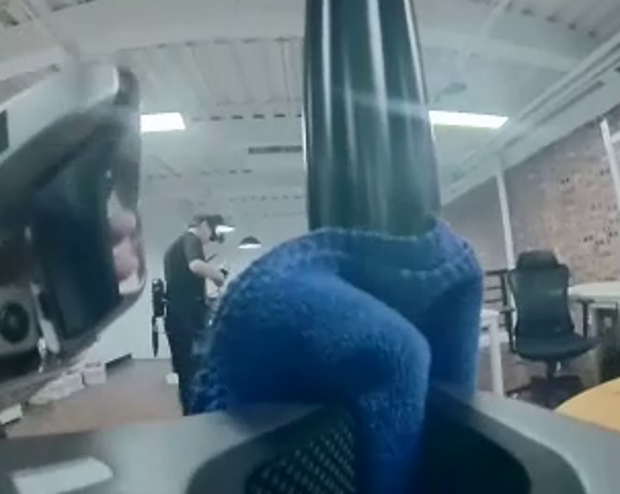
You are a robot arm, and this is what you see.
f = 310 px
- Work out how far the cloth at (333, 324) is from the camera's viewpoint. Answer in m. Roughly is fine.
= 0.1
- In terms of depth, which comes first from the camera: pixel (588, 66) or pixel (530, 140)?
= pixel (588, 66)
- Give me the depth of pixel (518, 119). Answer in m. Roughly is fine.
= 2.7
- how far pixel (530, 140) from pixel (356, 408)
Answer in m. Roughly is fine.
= 4.1
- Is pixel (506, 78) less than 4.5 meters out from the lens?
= Yes.
